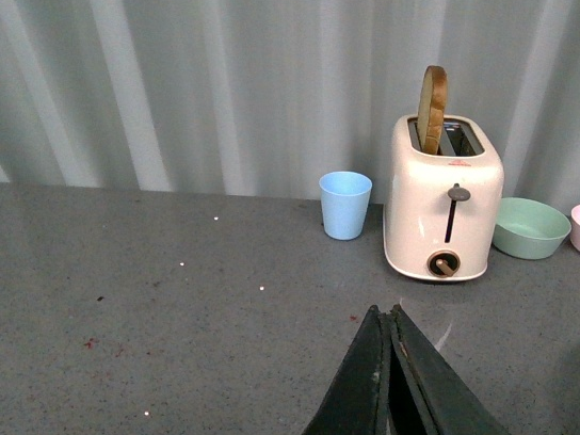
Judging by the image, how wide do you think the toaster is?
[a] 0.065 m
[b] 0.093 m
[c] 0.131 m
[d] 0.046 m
[c]
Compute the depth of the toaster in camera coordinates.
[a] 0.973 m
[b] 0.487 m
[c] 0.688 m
[b]
